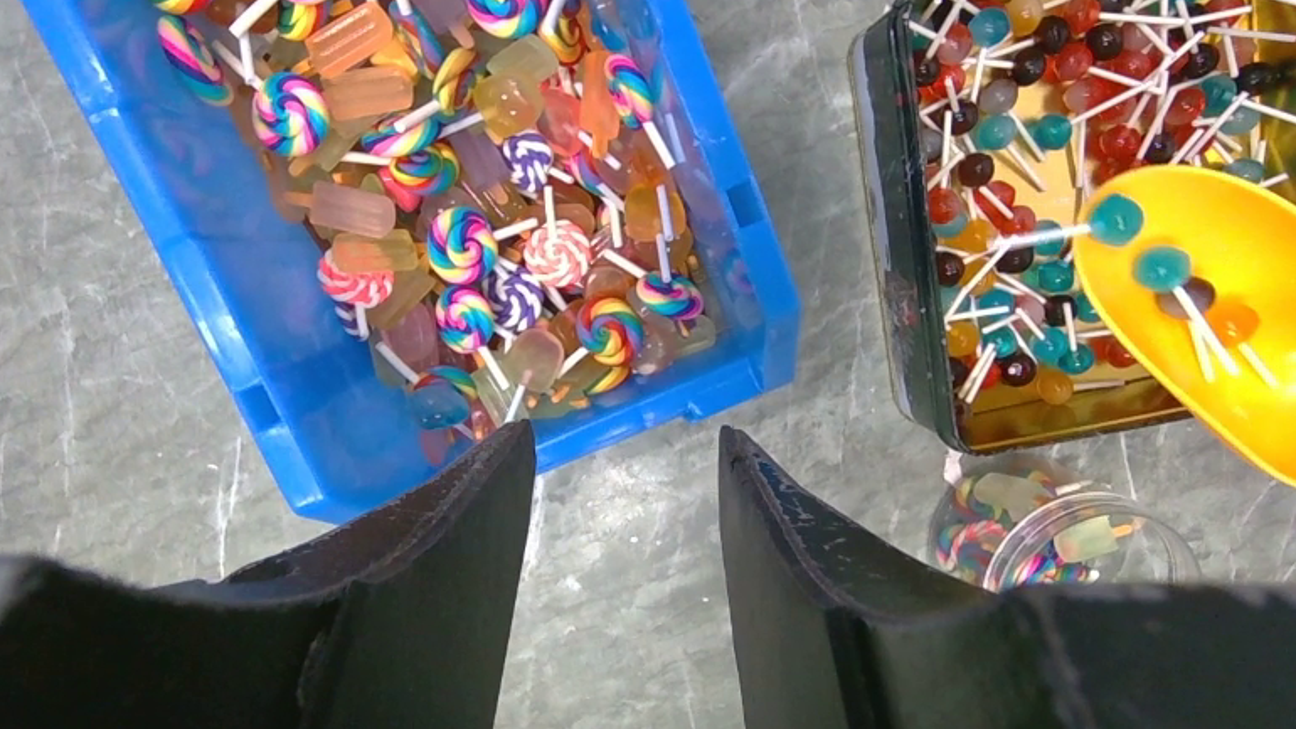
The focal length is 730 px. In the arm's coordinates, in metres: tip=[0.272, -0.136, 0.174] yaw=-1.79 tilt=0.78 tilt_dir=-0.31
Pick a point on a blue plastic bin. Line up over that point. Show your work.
Blue plastic bin: pixel (332, 426)
Where the gripper would land: (611, 365)
Offset right in the picture ≈ -0.085 m
Offset up in the picture ≈ -0.013 m
Picture right, in the arm's axes = (cos(yaw), sin(yaw)) = (cos(-1.79), sin(-1.79)) = (-0.217, -0.976)
Picture up, in the arm's axes = (-sin(yaw), cos(yaw)) = (0.976, -0.217)
Move = offset right · picture right + offset up · picture up = -0.085 · (-0.217, -0.976) + (-0.013) · (0.976, -0.217) = (0.006, 0.086) m
Goal = tip + move = (0.272, -0.136) + (0.006, 0.086) = (0.278, -0.050) m
Length of the move = √(0.006² + 0.086²) = 0.086 m
Lined up before moving (within 0.02 m)? 0.086 ≥ 0.02, so no
